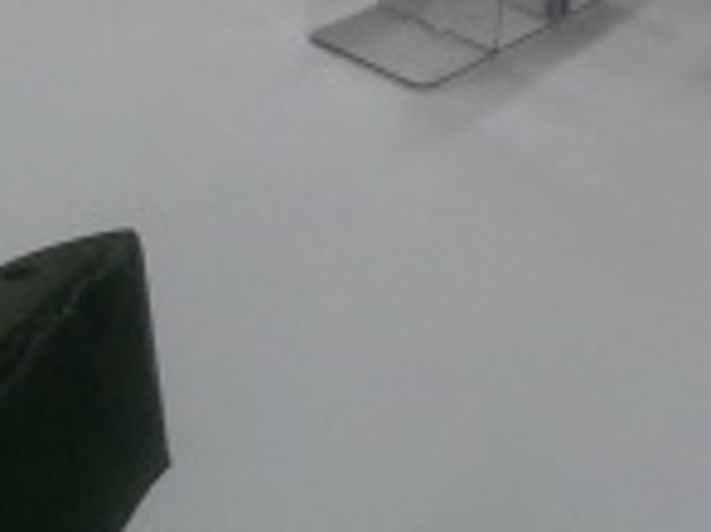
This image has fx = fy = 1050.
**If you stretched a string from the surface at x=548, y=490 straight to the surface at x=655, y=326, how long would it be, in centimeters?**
6.6 cm

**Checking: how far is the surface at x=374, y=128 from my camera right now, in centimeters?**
34.5 cm

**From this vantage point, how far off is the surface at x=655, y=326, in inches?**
10.7 in

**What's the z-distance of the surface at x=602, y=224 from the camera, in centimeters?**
30.7 cm

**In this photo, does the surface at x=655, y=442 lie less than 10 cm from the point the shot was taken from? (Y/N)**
N

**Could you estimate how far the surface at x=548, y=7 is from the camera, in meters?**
0.403 m

